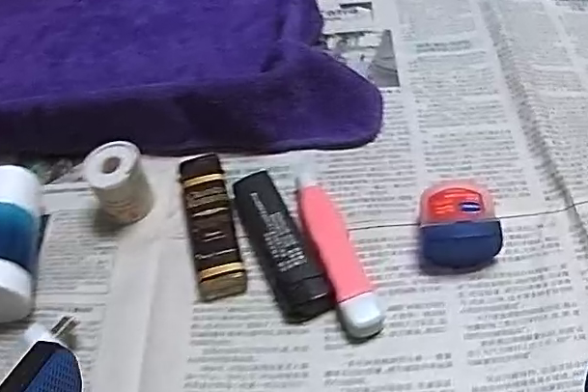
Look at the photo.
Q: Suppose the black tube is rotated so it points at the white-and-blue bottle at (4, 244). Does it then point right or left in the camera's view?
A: left
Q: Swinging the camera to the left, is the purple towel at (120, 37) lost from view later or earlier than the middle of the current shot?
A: later
